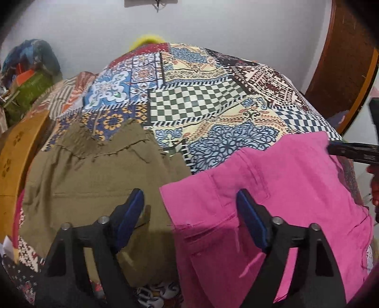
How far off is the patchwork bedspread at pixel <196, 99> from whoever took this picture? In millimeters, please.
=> 297 mm
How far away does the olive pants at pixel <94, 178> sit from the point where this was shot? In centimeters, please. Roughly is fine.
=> 15 cm
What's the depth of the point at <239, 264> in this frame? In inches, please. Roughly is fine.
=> 3 in
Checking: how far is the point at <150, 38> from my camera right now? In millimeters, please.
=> 876 mm
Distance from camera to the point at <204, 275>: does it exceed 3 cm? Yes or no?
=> yes
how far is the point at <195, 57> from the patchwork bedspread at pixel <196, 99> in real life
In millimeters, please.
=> 197 mm
